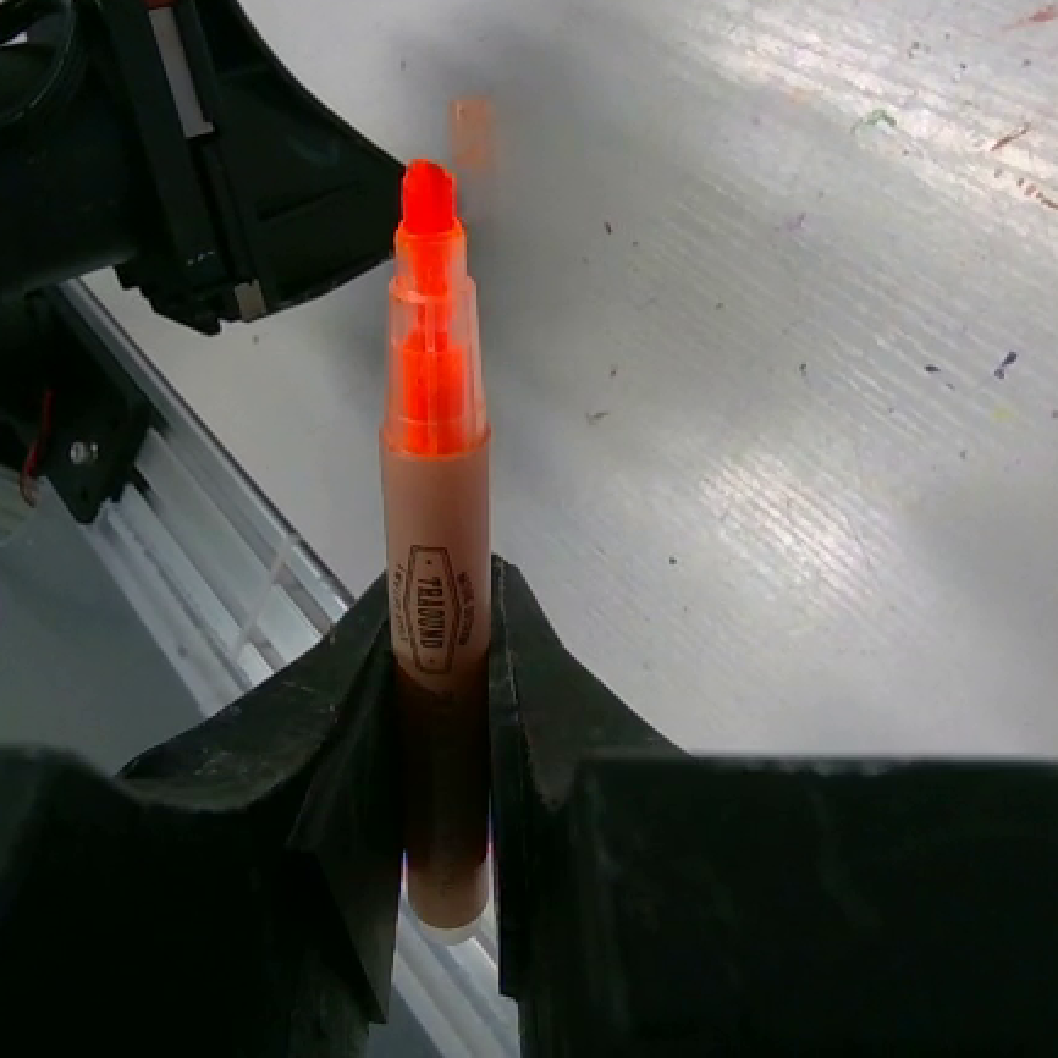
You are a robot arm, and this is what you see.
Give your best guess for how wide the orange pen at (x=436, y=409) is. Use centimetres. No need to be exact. I'd say 1 centimeter.
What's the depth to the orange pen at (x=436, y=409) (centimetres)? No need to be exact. Maybe 9 centimeters.
